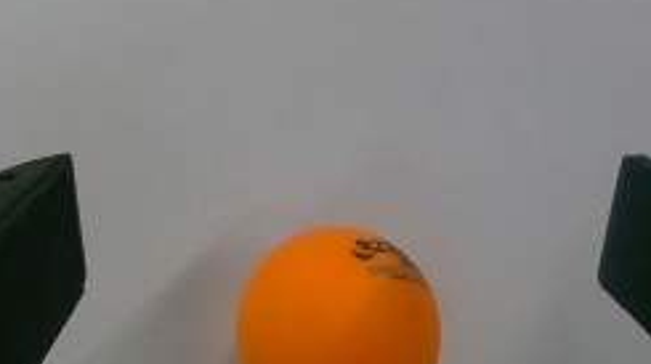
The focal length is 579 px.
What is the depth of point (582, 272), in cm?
15.6
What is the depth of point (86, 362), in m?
0.126
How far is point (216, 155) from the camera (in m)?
0.160
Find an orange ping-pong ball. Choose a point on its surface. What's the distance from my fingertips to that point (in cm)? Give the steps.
Where the fingertips would meet: at (331, 210), depth ≈ 11.4 cm
Orange ping-pong ball: at (335, 331), depth ≈ 10.2 cm
Forward = object depth − fingertip depth = 10.2 − 11.4 = -1.2 cm
Right of the fingertips ≈ 0.0 cm
Down from the fingertips ≈ 2.0 cm
Distance = √(forward² + right² + down²) = √((-1.2)² + 0.0² + 2.0²) = 2.3 cm
